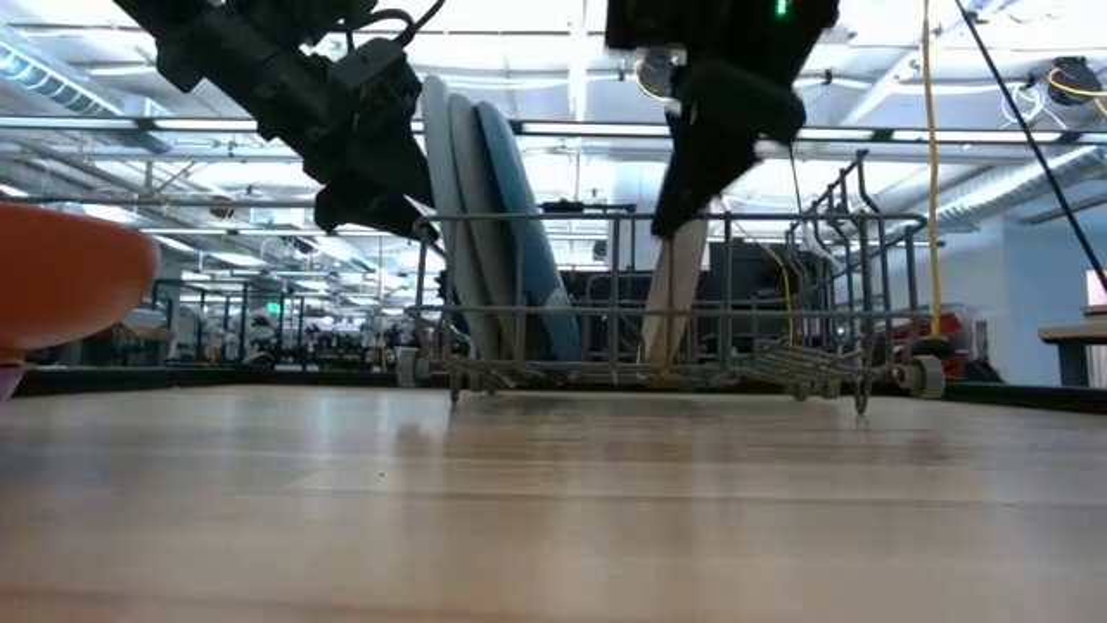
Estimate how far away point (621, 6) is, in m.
0.280
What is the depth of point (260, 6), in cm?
39.8
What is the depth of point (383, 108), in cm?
36.7
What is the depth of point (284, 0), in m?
0.382
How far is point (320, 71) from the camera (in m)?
0.322
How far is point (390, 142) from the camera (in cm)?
38.4
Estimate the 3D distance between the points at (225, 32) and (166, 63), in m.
0.046
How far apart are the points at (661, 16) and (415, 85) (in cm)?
22.5
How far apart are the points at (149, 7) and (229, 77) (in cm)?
6.6
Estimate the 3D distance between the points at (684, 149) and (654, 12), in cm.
7.0
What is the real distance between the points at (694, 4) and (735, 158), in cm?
8.0
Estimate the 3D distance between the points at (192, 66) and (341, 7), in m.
0.110
